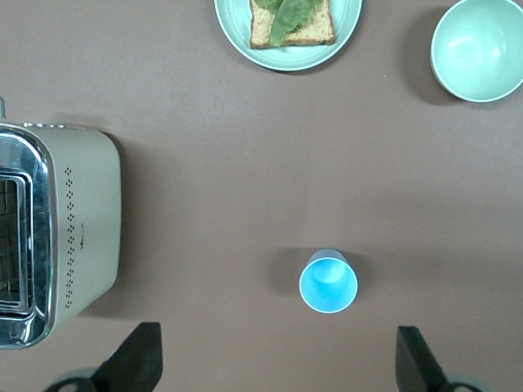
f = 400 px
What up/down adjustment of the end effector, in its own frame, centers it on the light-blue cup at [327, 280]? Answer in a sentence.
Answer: Move the gripper 10.1 centimetres down.
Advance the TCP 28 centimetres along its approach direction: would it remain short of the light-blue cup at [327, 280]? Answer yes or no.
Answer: yes
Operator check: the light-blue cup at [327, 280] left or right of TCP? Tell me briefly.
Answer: Right, that's it.
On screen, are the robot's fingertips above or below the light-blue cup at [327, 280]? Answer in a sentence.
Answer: In the photo, the robot's fingertips are below the light-blue cup at [327, 280].
